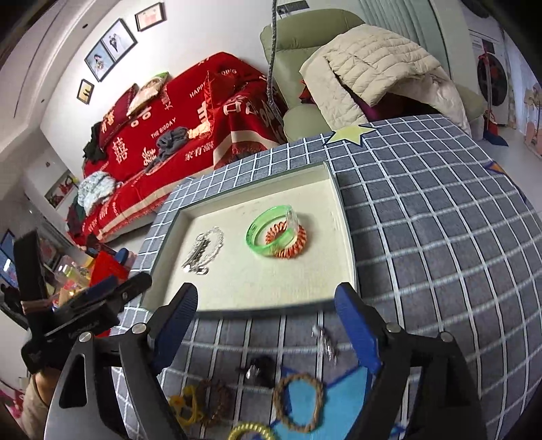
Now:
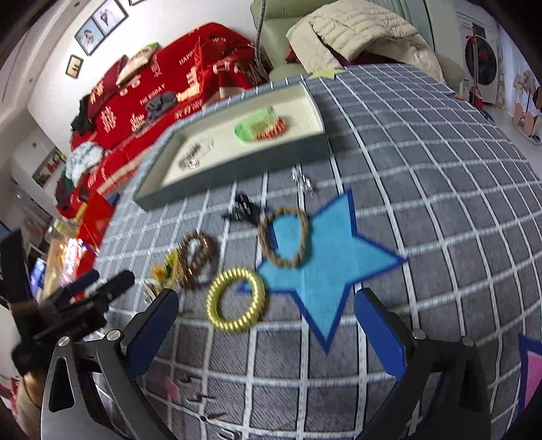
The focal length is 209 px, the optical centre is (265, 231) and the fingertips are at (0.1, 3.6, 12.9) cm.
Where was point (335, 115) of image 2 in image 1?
[366, 220]
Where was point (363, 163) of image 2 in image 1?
[393, 316]
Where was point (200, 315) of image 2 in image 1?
out of view
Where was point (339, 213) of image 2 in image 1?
[355, 384]
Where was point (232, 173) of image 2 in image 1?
[246, 314]
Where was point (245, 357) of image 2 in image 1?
out of view
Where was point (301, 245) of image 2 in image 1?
[314, 418]
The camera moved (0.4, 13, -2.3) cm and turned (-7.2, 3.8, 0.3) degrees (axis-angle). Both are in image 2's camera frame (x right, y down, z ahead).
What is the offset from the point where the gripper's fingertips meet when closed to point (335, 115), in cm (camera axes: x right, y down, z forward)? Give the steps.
In image 1: (366, 220)
Lens distortion: too large to triangulate
Depth ≈ 26.1 cm
Right of the camera ≈ 10.4 cm
Down from the camera ≈ -17.1 cm
From the fingertips = (right, down, depth) − fingertips = (10.4, -17.1, 26.1) − (0.1, 3.6, 12.9) = (10.3, -20.7, 13.2) cm
Is that point where the fingertips would close? no
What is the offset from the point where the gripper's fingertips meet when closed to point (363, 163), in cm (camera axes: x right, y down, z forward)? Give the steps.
In image 1: (393, 316)
Lens distortion: too large to triangulate
Depth ≈ 19.4 cm
Right of the camera ≈ 10.4 cm
Down from the camera ≈ -7.1 cm
From the fingertips = (right, down, depth) − fingertips = (10.4, -7.1, 19.4) − (0.1, 3.6, 12.9) = (10.3, -10.7, 6.5) cm
Is that point where the fingertips would close? no
